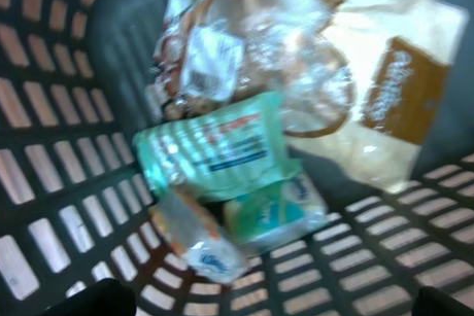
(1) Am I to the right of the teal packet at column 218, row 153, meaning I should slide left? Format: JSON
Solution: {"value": true}
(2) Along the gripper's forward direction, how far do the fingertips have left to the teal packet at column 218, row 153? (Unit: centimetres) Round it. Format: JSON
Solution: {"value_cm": 17}
